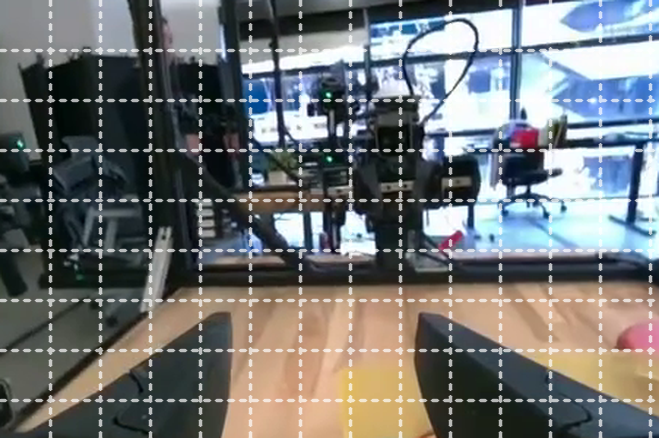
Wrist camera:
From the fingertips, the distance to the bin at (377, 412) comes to 12.2 inches.
